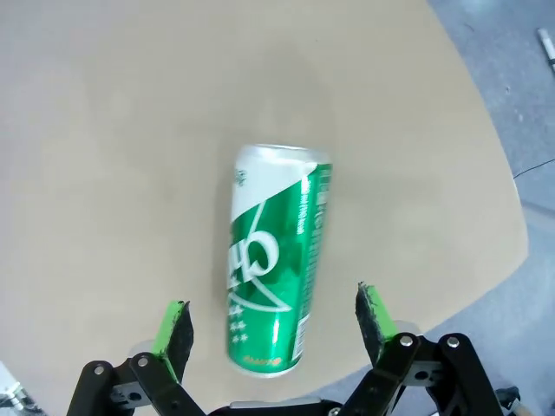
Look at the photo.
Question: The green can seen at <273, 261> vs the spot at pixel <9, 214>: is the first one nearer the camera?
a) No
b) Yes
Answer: b

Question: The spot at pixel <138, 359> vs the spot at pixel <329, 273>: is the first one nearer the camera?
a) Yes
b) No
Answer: a

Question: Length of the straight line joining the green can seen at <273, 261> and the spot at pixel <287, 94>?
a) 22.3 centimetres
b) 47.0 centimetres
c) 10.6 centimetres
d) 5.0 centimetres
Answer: c

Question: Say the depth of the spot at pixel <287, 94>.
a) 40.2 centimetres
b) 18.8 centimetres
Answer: b

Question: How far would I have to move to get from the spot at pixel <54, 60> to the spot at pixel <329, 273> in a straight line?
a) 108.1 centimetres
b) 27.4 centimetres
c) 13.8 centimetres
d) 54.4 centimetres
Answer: b

